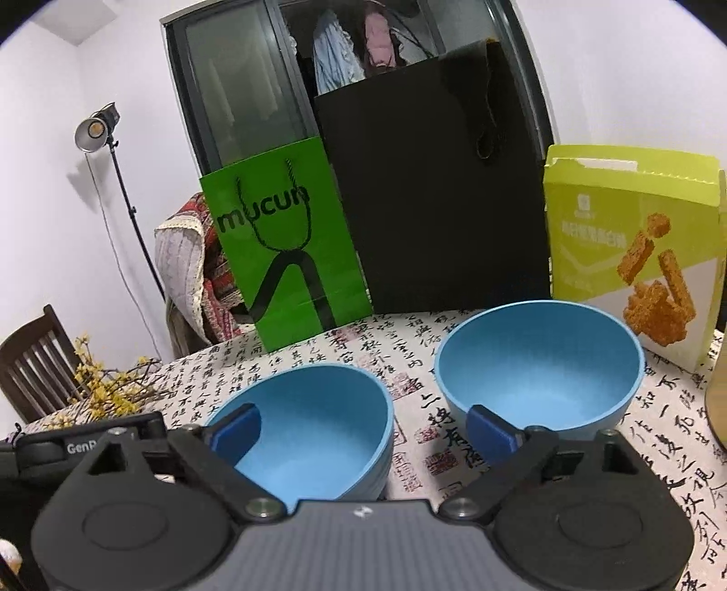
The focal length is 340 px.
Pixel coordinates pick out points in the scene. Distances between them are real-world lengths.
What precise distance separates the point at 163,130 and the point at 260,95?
0.596 meters

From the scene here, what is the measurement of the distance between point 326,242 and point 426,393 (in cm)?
25.7

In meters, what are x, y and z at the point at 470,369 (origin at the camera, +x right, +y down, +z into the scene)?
(0.087, 0.034, 0.269)

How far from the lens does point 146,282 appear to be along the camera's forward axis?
1.541 m

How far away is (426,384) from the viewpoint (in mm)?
333

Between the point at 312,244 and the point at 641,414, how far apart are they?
0.435 meters

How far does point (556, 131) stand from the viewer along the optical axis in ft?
6.243

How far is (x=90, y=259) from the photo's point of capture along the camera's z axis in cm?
124.0

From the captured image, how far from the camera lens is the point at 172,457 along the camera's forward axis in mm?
75

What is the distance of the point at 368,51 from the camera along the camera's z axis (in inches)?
74.54

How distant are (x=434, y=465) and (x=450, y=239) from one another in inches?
10.94

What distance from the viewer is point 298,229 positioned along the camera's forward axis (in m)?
0.444

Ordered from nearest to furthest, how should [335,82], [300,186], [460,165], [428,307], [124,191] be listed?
[460,165] → [300,186] → [428,307] → [124,191] → [335,82]

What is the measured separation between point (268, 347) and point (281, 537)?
469mm

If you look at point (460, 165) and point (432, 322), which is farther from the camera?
point (432, 322)

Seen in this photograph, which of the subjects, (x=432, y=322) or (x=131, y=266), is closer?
(x=432, y=322)

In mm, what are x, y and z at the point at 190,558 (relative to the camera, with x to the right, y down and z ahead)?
(-27, 36, 39)

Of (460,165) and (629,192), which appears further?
(460,165)

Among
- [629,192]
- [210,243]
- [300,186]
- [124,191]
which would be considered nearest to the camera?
[629,192]

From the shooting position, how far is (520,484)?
2.48 inches

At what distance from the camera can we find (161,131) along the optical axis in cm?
137.4

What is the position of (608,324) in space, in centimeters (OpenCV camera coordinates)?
(18.9, -0.3, 21.4)

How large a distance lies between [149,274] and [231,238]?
1.465 meters
